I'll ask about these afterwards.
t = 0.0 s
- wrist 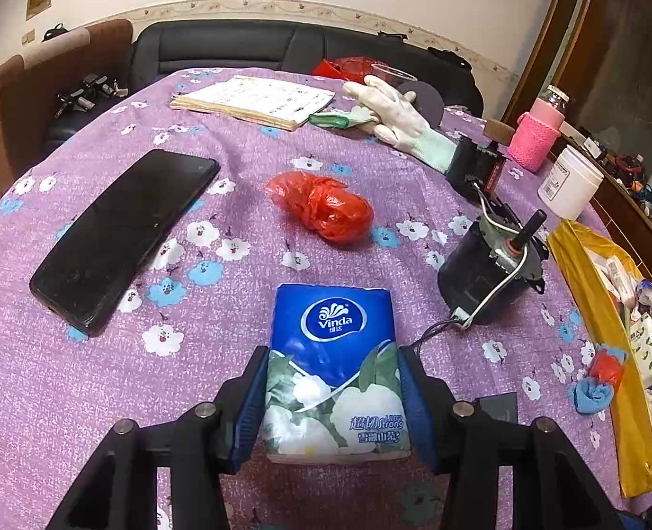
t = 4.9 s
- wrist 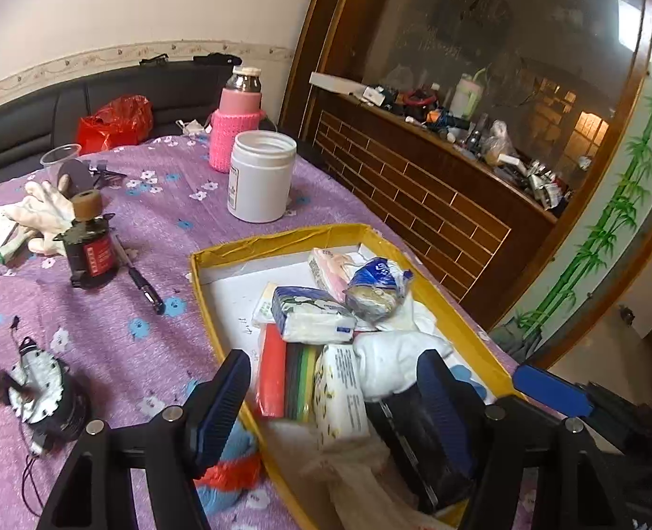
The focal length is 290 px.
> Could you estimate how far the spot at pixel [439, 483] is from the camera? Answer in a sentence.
By my estimate, the spot at pixel [439, 483] is 15.6 cm from the camera.
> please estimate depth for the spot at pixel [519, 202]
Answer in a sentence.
By my estimate, the spot at pixel [519, 202] is 68.8 cm from the camera.
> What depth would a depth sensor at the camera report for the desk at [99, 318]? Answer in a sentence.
Along the camera's viewing axis, the desk at [99, 318] is 21.3 cm out.
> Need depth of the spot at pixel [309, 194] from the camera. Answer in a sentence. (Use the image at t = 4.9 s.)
The camera is separated from the spot at pixel [309, 194] by 45.7 cm.
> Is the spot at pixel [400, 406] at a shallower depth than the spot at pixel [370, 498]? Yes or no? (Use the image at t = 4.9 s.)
no
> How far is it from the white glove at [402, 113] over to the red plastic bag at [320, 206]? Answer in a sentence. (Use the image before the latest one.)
In the real scene, the white glove at [402, 113] and the red plastic bag at [320, 206] are separated by 23.3 cm, point to point.
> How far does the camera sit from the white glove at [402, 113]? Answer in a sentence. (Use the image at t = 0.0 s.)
The depth at the white glove at [402, 113] is 32.2 cm.
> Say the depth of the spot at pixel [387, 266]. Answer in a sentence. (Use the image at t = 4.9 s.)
Looking through the camera, the spot at pixel [387, 266] is about 28.7 cm away.
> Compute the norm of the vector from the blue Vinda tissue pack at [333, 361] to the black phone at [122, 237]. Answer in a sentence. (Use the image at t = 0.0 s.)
The real-world distance between the blue Vinda tissue pack at [333, 361] and the black phone at [122, 237] is approximately 15.0 cm.
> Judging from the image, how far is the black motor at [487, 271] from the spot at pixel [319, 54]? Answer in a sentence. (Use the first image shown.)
The distance separating the black motor at [487, 271] and the spot at pixel [319, 54] is roughly 133.8 cm.
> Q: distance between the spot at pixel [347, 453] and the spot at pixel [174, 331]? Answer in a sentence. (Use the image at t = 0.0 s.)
A string stretched from the spot at pixel [347, 453] to the spot at pixel [174, 331] would measure 10.1 cm.
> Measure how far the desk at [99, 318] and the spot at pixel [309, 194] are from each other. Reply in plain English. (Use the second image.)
Straight-line distance, the desk at [99, 318] to the spot at pixel [309, 194]: 34.9 cm.
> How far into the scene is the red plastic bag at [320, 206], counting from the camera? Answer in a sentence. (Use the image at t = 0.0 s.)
Measured from the camera, the red plastic bag at [320, 206] is 17.7 cm away.
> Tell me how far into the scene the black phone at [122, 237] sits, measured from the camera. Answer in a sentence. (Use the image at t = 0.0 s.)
The distance between the lens and the black phone at [122, 237] is 15.1 cm.
